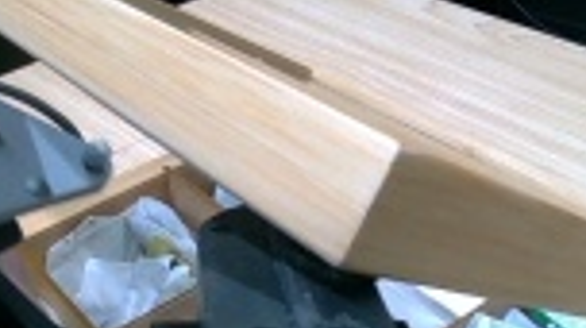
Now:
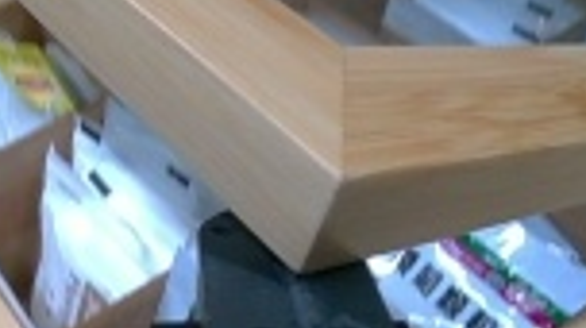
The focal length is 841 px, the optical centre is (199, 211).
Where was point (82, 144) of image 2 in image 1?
out of view
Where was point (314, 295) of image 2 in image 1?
on the gripper
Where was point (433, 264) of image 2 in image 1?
out of view
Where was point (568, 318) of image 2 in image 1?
out of view
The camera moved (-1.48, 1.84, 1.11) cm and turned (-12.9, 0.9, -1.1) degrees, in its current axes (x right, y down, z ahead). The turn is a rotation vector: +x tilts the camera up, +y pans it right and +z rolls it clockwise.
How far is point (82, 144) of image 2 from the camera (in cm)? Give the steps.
In image 1: out of view, so can't triangulate
Estimated depth ~ 24.7 cm
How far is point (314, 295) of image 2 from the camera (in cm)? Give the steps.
In image 1: it moves with the camera, so can't triangulate
Estimated depth ~ 8.6 cm
